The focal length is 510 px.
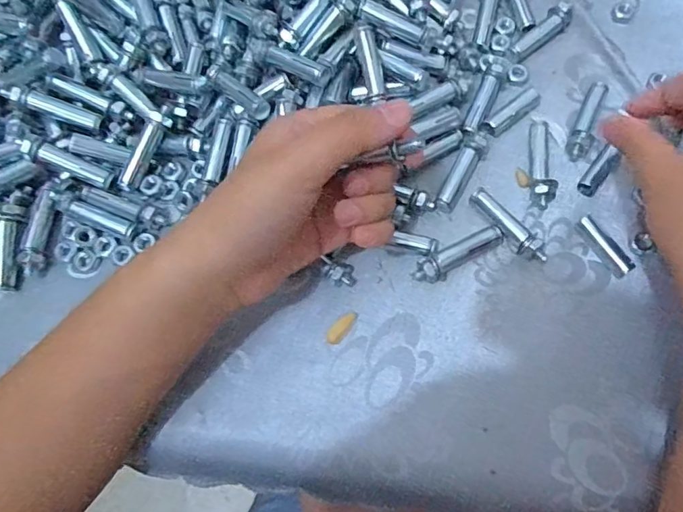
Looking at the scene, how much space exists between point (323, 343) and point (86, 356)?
114 millimetres

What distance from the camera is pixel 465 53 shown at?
327 mm

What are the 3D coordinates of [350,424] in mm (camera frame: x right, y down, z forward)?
(6, 90, 273)

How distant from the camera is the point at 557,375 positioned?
10.41 inches

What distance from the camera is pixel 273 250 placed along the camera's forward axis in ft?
0.728

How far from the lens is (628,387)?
26.0cm

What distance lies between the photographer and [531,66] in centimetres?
32.7

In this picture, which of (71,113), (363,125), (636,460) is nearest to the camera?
(363,125)

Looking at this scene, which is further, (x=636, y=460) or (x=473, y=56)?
(x=473, y=56)

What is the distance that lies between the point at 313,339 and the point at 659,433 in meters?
0.188

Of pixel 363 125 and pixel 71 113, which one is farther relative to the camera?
pixel 71 113

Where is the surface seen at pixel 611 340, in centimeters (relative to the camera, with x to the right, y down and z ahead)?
(14.7, 4.6, 26.8)

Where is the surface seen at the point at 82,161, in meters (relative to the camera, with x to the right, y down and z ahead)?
(-0.159, -0.059, 0.330)

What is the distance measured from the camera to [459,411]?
0.268 metres

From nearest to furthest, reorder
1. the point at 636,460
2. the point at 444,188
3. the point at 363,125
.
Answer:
the point at 363,125 → the point at 636,460 → the point at 444,188

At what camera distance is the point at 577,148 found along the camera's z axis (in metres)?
0.300

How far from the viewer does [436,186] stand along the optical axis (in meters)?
0.306

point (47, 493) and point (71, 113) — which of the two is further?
point (71, 113)

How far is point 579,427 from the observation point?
0.844 ft

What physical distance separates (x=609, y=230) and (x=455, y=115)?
115 mm

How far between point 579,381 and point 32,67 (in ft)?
1.236

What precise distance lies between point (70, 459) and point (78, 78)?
0.232 m

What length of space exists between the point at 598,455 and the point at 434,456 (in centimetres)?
8.4
